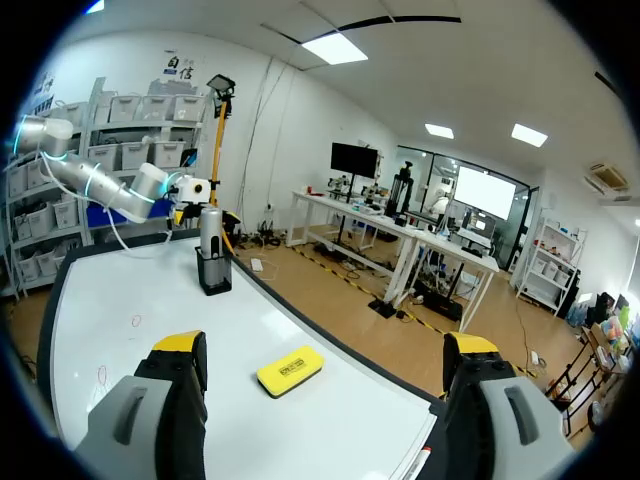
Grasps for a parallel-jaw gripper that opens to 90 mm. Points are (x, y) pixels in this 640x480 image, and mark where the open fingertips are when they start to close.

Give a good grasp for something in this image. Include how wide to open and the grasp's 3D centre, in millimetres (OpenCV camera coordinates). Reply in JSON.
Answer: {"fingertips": [[278, 357], [308, 391]], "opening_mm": 83, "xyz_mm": [-52, 208, 291]}

